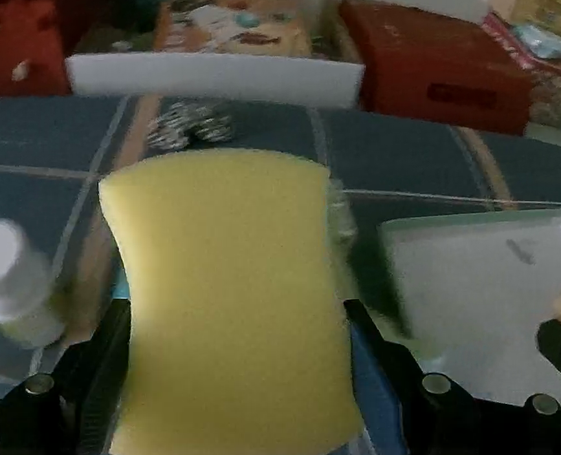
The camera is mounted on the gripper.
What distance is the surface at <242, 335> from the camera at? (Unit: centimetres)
10 cm
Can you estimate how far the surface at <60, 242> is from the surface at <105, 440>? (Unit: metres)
0.29 m
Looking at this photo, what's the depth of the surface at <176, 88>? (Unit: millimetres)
498 mm
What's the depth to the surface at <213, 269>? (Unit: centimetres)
11 cm
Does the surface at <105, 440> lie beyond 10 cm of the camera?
no
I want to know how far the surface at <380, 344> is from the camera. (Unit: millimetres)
95 mm
